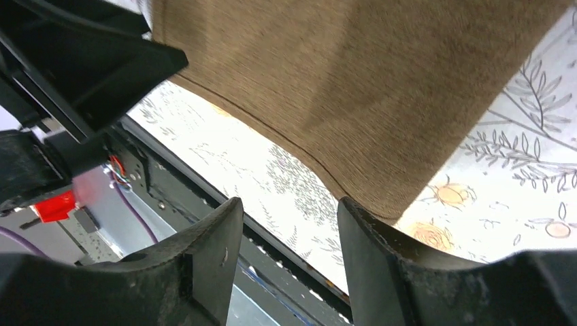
How much further along its pointing direction must the tool tip go to reach the level of the fabric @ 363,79? I need it in cm.

5.4

Is the fabric left or right of the robot hand?

right

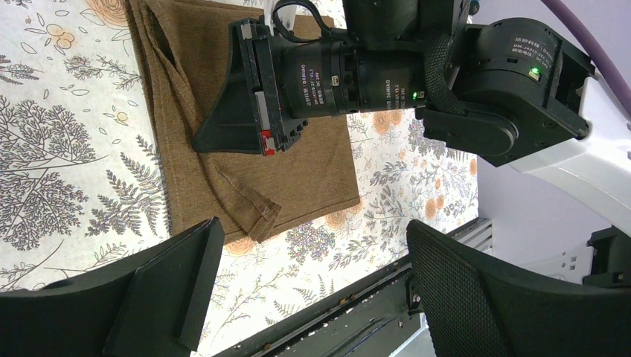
How much further along its pointing direction must the tool tip go to reach the level of the cloth @ 266,193? I need it in cm.

13.9

Is the floral table cover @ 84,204 left or right of the robot hand?

left

